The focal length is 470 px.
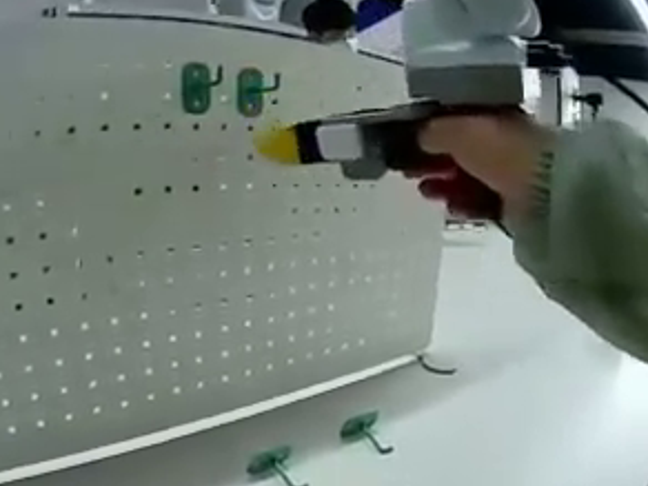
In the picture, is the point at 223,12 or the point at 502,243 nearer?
the point at 502,243

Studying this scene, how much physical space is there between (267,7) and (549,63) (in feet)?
9.255

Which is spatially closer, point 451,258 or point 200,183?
point 200,183

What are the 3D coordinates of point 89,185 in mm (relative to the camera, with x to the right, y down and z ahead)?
(-171, -49, 320)

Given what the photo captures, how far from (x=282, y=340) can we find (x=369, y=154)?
25.5 cm

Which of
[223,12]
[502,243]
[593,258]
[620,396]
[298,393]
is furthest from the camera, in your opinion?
[223,12]

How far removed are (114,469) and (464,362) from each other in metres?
0.470

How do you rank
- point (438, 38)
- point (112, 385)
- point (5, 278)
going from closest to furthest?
point (438, 38) < point (5, 278) < point (112, 385)

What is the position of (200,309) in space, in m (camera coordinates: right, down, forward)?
(-0.107, 0.057, 0.397)

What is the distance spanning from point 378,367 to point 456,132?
1.298 ft

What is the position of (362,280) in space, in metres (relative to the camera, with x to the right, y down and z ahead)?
(0.043, 0.041, 0.524)

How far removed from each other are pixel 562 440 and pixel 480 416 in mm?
101

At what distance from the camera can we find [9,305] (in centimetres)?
28.9

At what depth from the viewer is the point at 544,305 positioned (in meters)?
0.949

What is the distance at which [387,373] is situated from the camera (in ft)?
1.867

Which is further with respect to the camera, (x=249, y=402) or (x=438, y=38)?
(x=249, y=402)

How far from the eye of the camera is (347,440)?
1.373 ft

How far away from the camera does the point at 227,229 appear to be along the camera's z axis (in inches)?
15.83

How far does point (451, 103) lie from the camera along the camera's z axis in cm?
23.9

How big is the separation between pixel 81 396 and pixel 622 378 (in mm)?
716

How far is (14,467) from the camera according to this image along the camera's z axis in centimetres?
29.6

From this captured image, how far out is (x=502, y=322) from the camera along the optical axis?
2.635ft

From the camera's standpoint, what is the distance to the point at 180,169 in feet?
1.201
